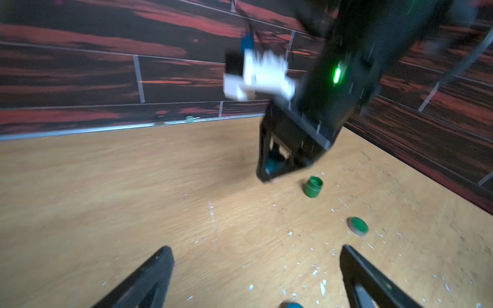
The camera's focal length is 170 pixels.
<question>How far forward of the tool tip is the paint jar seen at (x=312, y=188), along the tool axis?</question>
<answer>9.0in</answer>
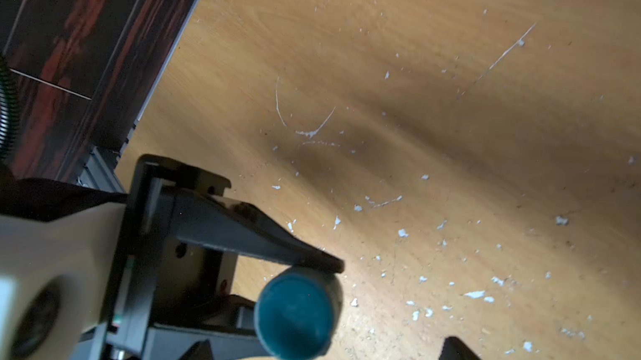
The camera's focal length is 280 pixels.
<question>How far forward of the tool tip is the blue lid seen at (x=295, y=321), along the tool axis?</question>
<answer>0.4in</answer>
